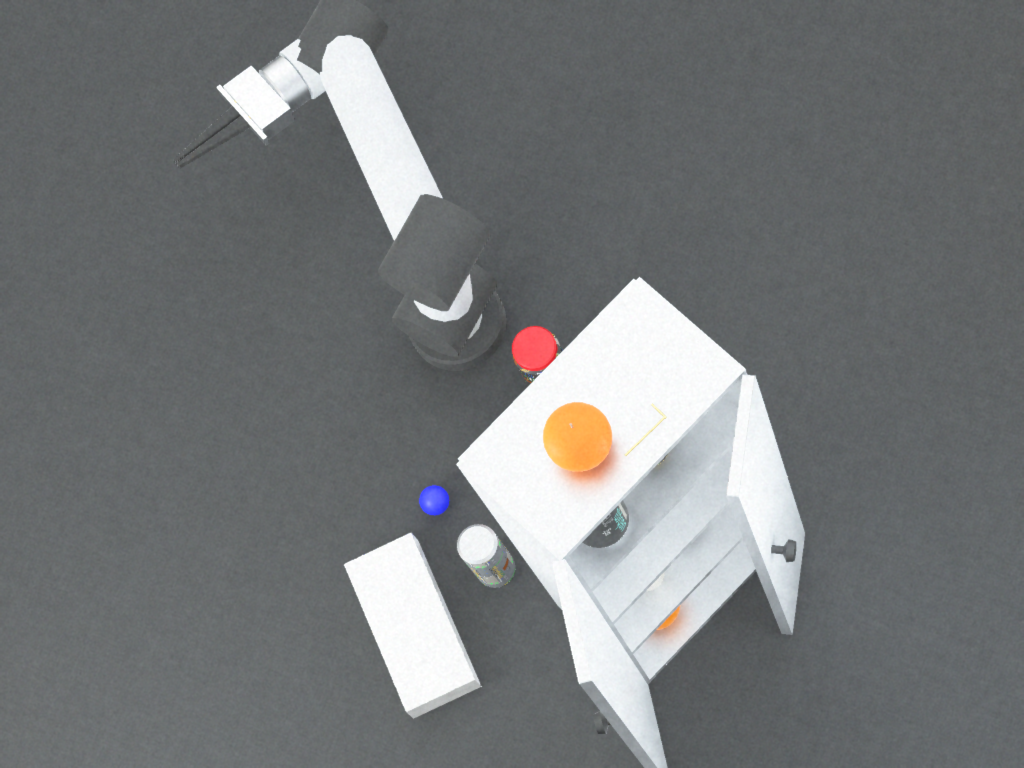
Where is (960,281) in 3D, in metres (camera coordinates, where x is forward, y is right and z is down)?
(3.577, 0.596, -0.136)

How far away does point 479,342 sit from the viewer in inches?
143.27

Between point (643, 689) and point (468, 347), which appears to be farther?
point (468, 347)

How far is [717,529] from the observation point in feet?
11.00

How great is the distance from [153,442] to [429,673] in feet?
1.76

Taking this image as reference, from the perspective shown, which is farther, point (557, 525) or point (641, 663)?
point (641, 663)

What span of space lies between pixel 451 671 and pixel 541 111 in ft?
2.67

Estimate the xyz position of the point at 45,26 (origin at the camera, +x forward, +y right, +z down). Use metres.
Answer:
(3.960, -0.687, -0.526)

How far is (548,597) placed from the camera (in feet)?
11.63

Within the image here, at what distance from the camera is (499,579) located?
11.572 feet

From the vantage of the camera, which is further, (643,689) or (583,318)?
(583,318)

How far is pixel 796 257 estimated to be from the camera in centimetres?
363.1

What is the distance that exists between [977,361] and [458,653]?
2.565ft

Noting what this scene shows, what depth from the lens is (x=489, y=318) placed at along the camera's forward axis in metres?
3.65

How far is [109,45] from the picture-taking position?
154.72 inches

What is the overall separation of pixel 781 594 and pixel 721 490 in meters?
0.19

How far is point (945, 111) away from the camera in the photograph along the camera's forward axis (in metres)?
3.66
